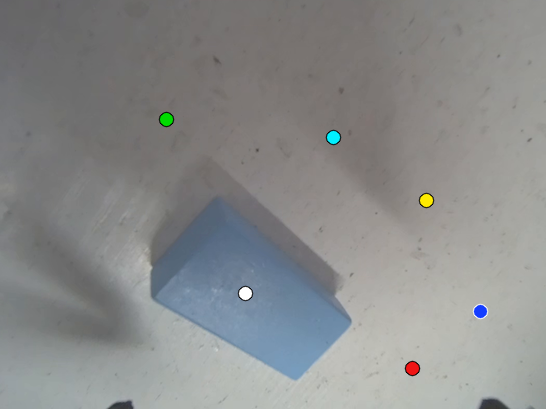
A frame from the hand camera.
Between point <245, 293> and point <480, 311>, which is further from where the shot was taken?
point <480, 311>
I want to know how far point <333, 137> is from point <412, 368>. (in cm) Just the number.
12.9
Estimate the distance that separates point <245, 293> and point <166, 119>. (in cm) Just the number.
5.2
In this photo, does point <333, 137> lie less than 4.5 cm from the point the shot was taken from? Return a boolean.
False
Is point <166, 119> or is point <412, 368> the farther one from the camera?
point <412, 368>
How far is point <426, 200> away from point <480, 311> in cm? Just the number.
8.2
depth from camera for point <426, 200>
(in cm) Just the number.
13.4
